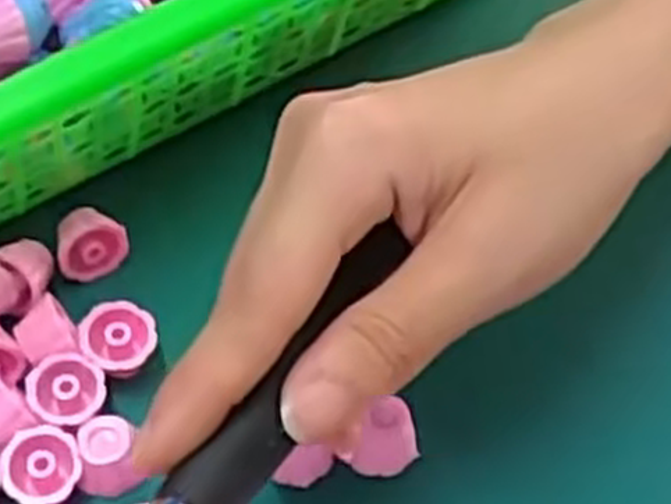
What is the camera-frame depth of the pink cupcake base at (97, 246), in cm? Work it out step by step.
Edges: (88, 207), (88, 283)
True size across the line of sight ≈ 2.2 cm
Size in the image = 283 - 207 = 76 px
Focal length ≈ 1110 px
Distance from the camera = focal length × true size / size in the image = 1110 × 2.2 / 76 = 32.1 cm
